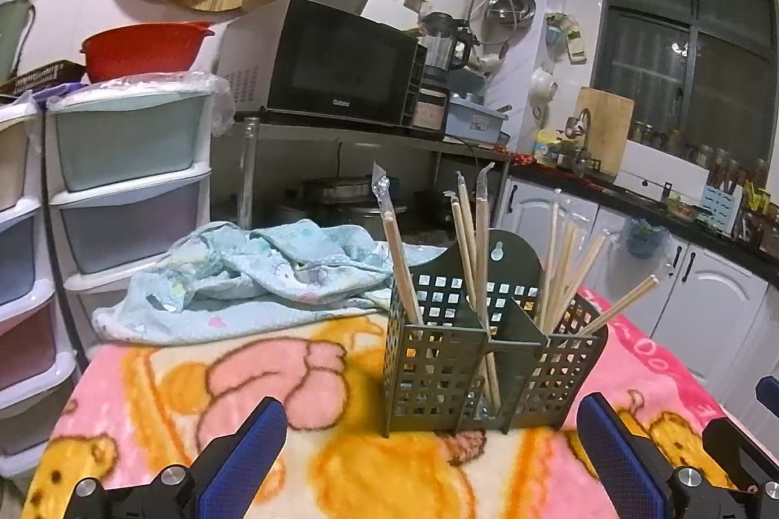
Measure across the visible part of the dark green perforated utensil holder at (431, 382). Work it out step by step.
Real size: about 17.5 cm
Opposite edges: (492, 230), (496, 429)
Size in pixels = sqrt((496 - 492)^2 + (429 - 230)^2) = 199 px
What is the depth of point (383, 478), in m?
0.241
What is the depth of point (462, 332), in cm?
24.5
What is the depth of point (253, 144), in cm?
55.6
